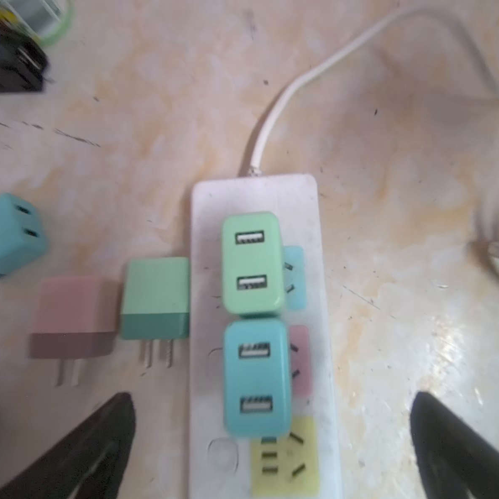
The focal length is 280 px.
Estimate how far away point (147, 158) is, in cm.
21.5
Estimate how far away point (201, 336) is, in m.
0.158
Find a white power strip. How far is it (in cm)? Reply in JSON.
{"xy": [256, 196], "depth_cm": 17.1}
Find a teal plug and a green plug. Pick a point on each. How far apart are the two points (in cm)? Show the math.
Teal plug: pixel (256, 377), depth ≈ 10.9 cm
Green plug: pixel (250, 261), depth ≈ 11.7 cm
Gap across the image ≈ 4.1 cm
Depth gap = 11.7 − 10.9 = 0.8 cm
Distance = √(gap across the image² + depth gap²) = √(4.1² + 0.8²) = 4.2 cm
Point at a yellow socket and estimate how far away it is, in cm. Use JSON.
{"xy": [286, 458], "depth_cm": 14.3}
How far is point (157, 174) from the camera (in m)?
0.212
